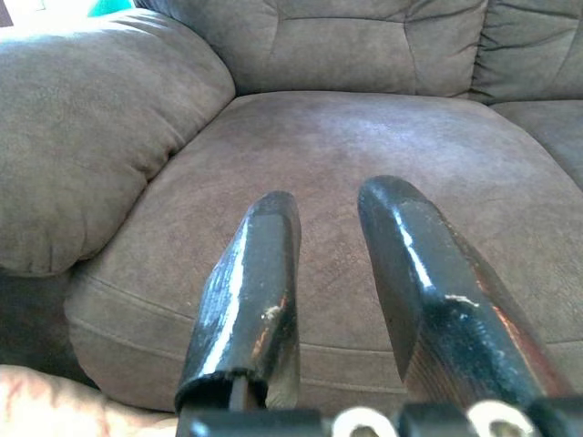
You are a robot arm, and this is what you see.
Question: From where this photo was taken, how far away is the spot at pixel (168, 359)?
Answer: 32.0 cm.

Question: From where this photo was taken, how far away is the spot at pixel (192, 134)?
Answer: 49.6 cm.

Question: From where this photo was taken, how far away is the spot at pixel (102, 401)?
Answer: 37.3 cm.

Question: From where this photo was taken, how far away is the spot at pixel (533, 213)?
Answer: 34.7 cm.

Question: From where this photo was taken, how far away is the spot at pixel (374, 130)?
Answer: 47.0 cm.

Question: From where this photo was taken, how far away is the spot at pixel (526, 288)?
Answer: 29.9 cm.

